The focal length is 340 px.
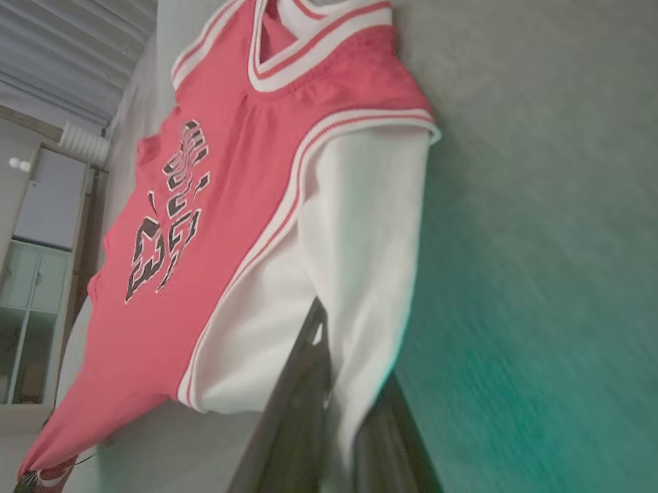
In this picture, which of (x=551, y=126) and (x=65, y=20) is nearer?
(x=551, y=126)

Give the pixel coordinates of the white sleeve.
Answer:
[368, 226]

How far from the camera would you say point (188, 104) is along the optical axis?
30.9 centimetres

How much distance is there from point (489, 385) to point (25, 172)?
11.605 feet

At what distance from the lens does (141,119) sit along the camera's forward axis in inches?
95.79

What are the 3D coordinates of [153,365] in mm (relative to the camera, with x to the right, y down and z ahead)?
(-104, 71, 195)

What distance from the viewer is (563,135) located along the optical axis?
0.11m

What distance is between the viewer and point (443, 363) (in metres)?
0.12

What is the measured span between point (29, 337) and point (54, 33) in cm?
262.2

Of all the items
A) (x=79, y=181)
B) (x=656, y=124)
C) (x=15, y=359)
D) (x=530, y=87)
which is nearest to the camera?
(x=656, y=124)

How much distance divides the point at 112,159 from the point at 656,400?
136.44 inches

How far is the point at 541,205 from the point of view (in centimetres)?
10.6

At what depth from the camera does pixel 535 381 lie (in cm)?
9.7

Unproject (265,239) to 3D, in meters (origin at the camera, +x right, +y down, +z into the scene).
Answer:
(-0.028, -0.003, 0.152)

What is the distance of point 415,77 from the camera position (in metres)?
0.15

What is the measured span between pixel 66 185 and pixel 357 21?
300.7cm

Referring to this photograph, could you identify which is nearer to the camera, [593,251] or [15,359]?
[593,251]

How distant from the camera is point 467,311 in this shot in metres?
0.12
